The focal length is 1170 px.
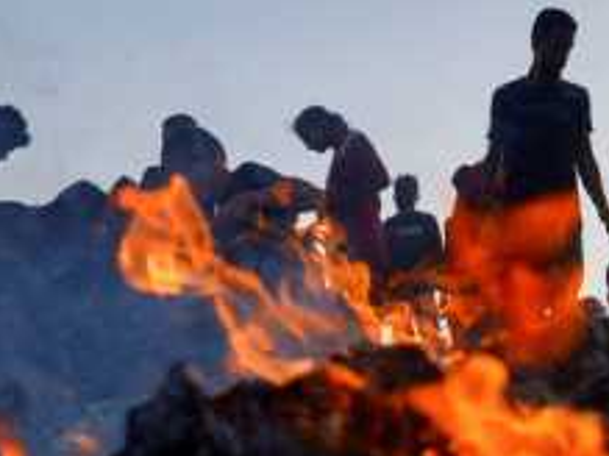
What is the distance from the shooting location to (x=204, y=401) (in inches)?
201

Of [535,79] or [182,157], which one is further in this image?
[182,157]

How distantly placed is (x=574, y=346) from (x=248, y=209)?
4.69 metres

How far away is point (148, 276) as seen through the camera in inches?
336

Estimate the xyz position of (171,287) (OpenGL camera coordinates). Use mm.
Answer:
(-926, -415, -8140)

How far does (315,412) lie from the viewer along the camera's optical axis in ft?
17.3

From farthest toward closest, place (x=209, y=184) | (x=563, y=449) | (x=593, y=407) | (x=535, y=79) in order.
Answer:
1. (x=209, y=184)
2. (x=535, y=79)
3. (x=593, y=407)
4. (x=563, y=449)

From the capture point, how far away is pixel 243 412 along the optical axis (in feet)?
17.3

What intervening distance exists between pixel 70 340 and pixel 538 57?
6.64m

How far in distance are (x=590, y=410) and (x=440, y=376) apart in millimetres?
725

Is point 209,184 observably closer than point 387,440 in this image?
No

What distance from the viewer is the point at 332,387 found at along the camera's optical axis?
209 inches

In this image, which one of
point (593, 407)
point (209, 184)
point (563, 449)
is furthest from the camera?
point (209, 184)

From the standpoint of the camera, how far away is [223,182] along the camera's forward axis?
454 inches

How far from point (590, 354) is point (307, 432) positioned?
202 centimetres

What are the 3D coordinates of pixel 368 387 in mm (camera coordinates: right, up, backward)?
(288, -721, -5294)

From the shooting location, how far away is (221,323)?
11.4m

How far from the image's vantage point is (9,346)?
40.2ft

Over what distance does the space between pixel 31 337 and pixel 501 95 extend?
662 cm

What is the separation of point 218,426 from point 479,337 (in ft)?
10.7

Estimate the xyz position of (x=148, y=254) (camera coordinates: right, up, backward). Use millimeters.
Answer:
(-1119, -190, -8429)

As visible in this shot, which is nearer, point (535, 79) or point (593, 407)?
point (593, 407)

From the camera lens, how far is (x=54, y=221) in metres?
12.8
